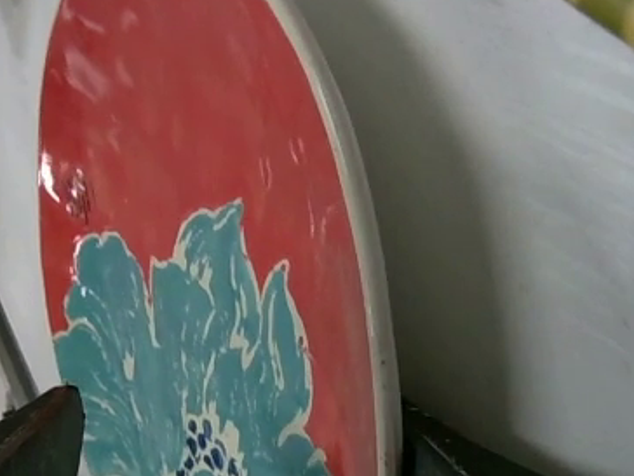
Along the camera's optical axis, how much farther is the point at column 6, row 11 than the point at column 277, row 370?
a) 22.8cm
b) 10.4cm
a
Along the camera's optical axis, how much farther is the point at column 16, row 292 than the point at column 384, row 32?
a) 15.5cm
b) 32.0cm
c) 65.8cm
b
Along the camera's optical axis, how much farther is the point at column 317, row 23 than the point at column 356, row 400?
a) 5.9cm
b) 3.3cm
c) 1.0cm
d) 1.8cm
b
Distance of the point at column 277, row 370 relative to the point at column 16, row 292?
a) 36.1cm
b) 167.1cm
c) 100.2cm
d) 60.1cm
a
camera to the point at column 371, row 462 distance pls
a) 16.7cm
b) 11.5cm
b
